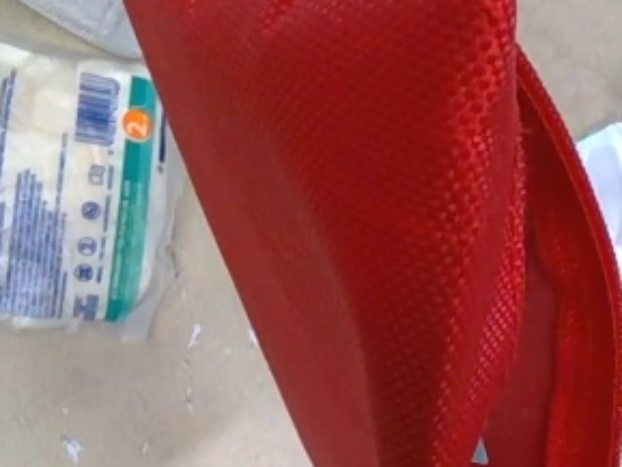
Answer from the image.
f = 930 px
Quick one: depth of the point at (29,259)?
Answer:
0.305 m
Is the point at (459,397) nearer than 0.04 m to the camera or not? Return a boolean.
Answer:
false
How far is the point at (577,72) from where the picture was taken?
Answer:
0.397 m
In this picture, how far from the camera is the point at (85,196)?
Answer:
0.310 m
